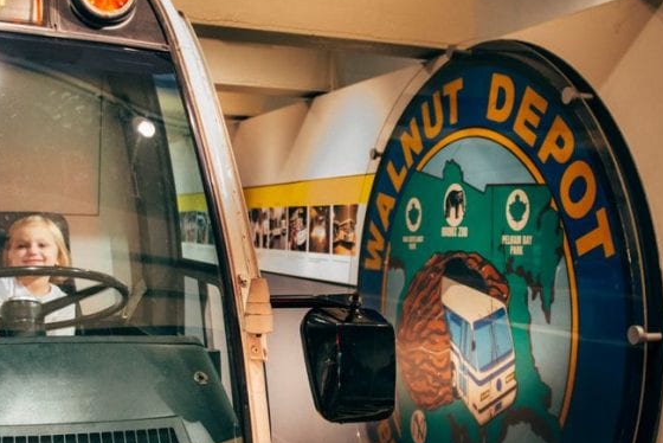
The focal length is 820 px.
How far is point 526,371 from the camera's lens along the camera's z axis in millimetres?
3877

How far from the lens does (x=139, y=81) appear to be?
1947 millimetres

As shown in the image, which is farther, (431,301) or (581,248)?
(431,301)

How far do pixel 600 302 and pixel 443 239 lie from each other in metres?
1.10

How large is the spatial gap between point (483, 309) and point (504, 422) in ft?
1.82

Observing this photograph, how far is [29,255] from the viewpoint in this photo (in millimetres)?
1774

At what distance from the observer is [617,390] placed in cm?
340

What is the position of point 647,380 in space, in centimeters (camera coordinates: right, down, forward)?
(121, 62, 334)

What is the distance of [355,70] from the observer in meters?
6.46

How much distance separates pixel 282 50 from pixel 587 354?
3.70 metres

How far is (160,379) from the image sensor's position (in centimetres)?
175

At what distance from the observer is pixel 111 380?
5.53 ft

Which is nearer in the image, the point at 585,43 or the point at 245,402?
the point at 245,402

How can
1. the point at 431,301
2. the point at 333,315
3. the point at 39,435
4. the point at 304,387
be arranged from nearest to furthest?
the point at 39,435, the point at 333,315, the point at 431,301, the point at 304,387

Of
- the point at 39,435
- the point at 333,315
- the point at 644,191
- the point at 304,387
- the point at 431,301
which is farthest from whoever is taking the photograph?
the point at 304,387

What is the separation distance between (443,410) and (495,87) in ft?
5.48

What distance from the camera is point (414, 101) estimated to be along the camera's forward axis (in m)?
4.81

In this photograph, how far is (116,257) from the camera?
194 cm

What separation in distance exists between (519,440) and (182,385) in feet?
8.26

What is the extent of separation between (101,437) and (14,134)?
73cm

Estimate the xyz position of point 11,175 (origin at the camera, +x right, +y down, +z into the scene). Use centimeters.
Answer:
(-73, -11, 182)

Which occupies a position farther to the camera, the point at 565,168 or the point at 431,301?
the point at 431,301

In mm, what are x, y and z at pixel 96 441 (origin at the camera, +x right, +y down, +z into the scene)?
(-466, 437, 1568)
